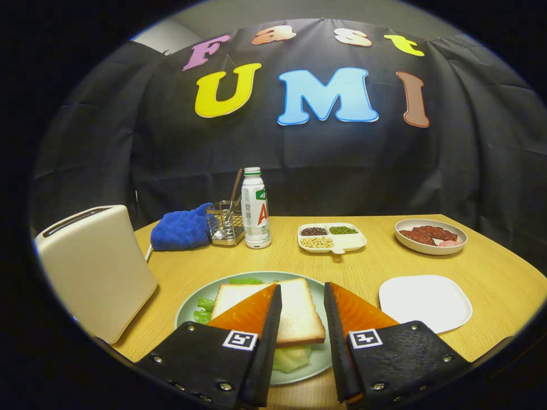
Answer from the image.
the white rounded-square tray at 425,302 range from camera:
16 cm.
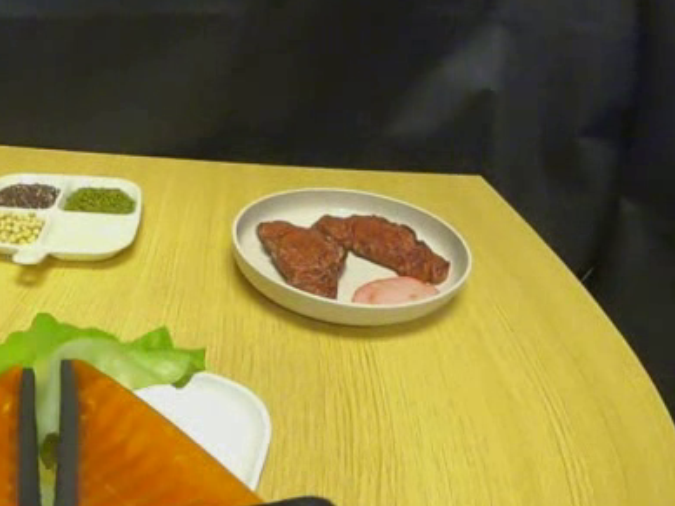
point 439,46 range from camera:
68 cm.
